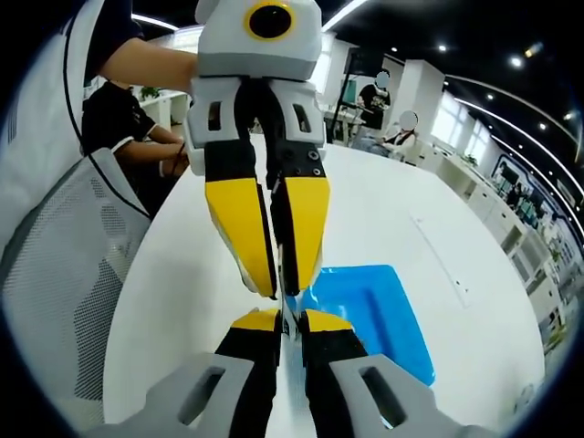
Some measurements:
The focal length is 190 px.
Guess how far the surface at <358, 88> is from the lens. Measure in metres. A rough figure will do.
1.5 m

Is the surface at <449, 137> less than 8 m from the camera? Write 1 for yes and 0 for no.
1

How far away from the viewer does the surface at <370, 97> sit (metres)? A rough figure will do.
1.6 m

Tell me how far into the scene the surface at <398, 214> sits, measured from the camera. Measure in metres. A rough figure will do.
0.4 m

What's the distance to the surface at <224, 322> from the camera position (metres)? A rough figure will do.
0.2 m

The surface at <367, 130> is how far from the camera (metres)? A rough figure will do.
2.1 m

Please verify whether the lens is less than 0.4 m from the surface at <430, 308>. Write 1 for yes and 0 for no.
1

